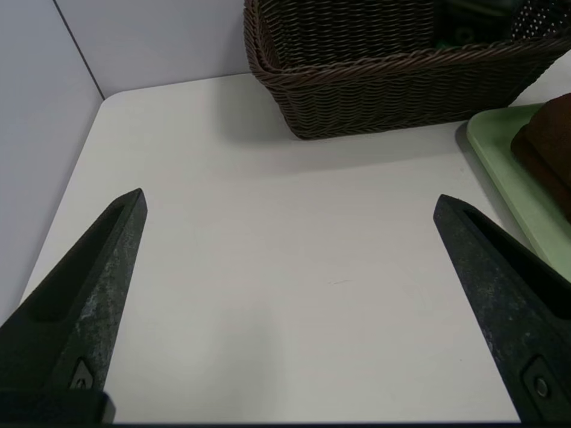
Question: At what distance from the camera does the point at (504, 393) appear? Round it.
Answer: 25 cm

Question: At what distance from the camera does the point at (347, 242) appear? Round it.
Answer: 34 cm

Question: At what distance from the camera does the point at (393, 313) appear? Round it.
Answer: 29 cm

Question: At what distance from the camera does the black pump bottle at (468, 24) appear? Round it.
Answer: 47 cm

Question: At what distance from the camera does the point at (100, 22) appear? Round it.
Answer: 46 cm

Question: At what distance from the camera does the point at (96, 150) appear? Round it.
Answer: 45 cm

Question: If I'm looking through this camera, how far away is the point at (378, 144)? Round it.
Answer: 41 cm

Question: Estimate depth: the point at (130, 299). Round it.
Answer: 32 cm

